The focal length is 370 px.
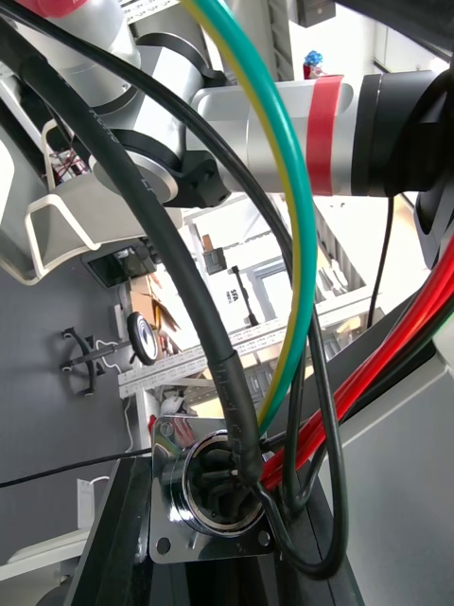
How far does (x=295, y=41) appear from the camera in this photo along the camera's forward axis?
2555 millimetres

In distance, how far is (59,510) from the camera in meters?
1.332

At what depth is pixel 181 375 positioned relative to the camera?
2.149 meters

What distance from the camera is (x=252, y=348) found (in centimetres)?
226.5

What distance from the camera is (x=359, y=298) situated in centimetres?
234.3

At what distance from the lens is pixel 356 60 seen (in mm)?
2741

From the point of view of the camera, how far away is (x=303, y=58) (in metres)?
2.628

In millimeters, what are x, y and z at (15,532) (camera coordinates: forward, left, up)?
(1119, 635, -706)

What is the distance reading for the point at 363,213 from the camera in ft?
9.269

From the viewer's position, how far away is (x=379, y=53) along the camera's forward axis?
9.041ft
